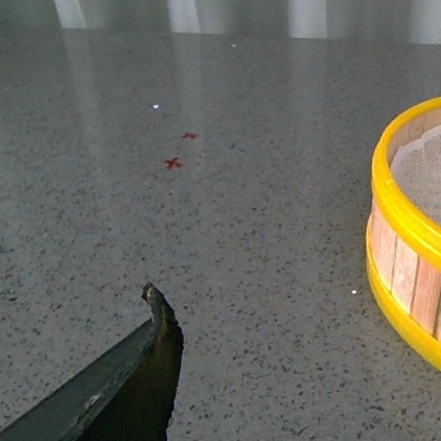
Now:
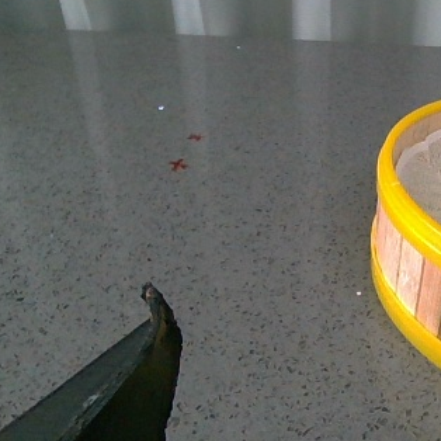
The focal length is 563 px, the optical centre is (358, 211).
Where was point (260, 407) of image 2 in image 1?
[254, 407]
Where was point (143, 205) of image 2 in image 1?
[138, 204]
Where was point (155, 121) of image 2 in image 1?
[149, 119]
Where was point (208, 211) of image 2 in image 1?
[203, 210]
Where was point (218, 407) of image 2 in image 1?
[212, 407]
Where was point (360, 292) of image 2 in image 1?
[355, 291]
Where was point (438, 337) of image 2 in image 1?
[433, 336]
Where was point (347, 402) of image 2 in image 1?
[342, 401]
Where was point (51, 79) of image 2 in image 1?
[45, 78]
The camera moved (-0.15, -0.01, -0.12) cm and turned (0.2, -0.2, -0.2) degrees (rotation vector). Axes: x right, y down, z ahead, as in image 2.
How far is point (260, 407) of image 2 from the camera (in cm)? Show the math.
Same point in image 1: (254, 407)
Lens distortion: small
Corrected for the turn = (254, 407) rotated by (-0.2, 0.2, 0.2) degrees = (255, 409)
Disparity in x = 255 − 260 = -5 px, too small to triangulate
Depth ≈ 23.4 cm
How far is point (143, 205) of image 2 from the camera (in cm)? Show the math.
Same point in image 1: (138, 204)
Lens distortion: small
Corrected for the turn = (138, 204) rotated by (-0.2, 0.2, 0.2) degrees = (140, 205)
Disparity in x = 140 − 143 = -3 px, too small to triangulate
Depth ≈ 36.2 cm
